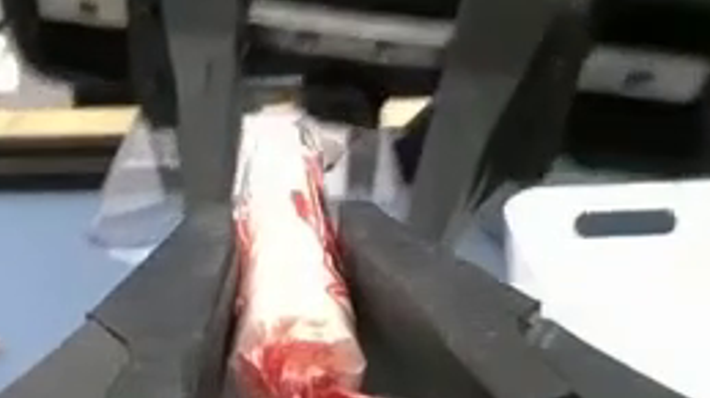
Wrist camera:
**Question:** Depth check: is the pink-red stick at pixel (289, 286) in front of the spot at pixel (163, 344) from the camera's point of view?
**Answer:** nope

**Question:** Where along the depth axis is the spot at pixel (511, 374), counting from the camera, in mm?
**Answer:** Looks like 69 mm.

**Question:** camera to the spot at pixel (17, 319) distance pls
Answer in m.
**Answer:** 0.532 m from the camera.

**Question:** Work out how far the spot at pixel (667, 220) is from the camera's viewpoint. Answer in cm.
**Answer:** Maybe 52.4 cm.

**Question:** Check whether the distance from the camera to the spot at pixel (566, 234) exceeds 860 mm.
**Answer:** nope

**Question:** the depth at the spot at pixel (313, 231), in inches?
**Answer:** I'd estimate 4.1 in.

